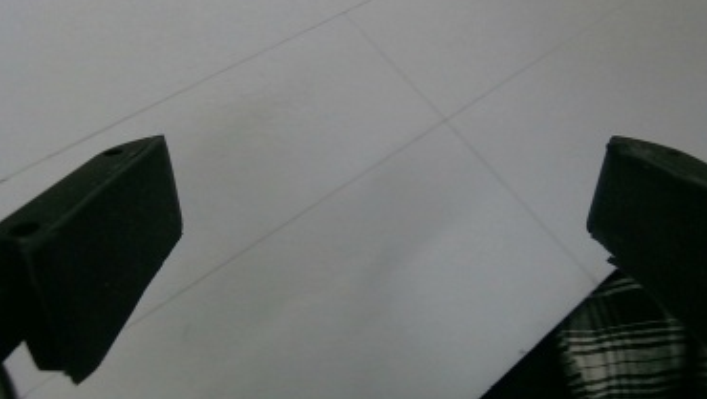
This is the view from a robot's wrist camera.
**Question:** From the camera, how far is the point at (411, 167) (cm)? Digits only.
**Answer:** 20.8

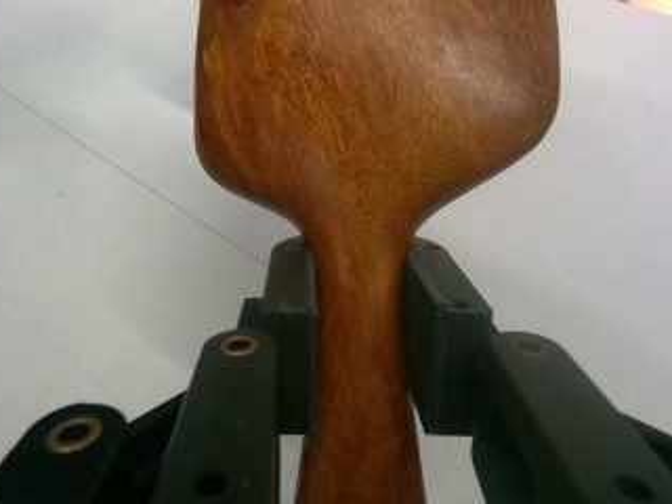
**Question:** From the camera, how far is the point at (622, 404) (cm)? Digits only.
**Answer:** 19.4

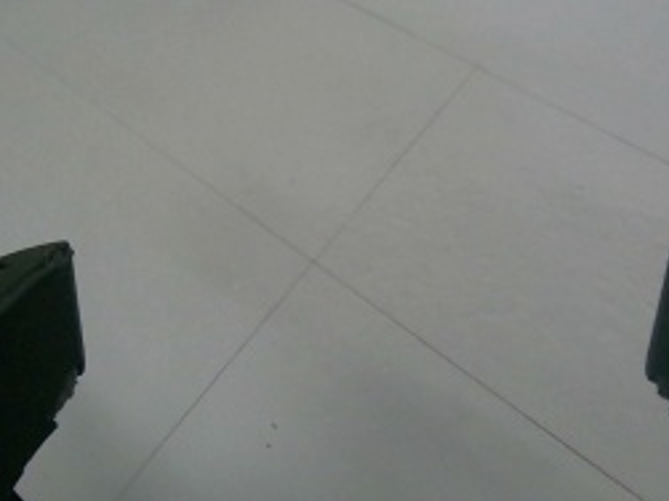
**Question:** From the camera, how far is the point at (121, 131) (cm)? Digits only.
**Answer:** 21.3

